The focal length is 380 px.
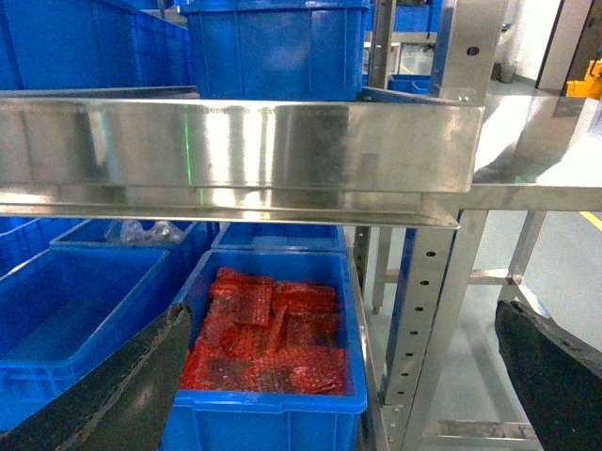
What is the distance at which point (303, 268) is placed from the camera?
0.960m

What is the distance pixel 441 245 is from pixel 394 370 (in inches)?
10.33

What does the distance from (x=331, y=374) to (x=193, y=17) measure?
0.689m

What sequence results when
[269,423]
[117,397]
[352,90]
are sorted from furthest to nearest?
1. [352,90]
2. [269,423]
3. [117,397]

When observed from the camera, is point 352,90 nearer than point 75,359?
No

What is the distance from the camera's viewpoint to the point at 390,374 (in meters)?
0.644

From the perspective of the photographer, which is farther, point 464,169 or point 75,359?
point 75,359

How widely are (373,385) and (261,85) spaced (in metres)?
0.623

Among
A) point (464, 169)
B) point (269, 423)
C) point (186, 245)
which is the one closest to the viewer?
point (464, 169)

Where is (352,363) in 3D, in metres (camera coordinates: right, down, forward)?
(0.070, 0.204, 0.589)

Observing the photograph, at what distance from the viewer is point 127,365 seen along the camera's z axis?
0.073 metres

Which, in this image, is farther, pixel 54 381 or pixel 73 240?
pixel 73 240

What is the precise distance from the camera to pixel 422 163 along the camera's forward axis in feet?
0.963

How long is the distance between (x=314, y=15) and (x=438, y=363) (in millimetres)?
664

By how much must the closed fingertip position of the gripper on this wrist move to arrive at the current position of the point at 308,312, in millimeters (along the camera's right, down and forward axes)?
(-7, 157, 756)

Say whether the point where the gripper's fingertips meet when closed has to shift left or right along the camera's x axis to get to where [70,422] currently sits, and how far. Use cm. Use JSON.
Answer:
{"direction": "left", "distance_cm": 4.7}

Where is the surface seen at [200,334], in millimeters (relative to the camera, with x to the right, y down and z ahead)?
(-226, 215, 802)

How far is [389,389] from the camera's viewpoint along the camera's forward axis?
66.5 centimetres

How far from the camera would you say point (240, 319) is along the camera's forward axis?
2.636 feet

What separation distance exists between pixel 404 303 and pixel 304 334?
302mm

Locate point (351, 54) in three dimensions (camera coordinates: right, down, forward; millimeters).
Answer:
(81, -330, 699)

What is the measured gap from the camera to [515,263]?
1.301 m

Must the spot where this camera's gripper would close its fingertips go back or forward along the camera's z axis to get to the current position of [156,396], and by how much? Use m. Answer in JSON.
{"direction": "back", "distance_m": 0.021}

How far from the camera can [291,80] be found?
0.730 m

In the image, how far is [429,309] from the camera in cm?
56.2

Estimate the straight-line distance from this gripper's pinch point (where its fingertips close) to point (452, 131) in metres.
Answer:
0.231
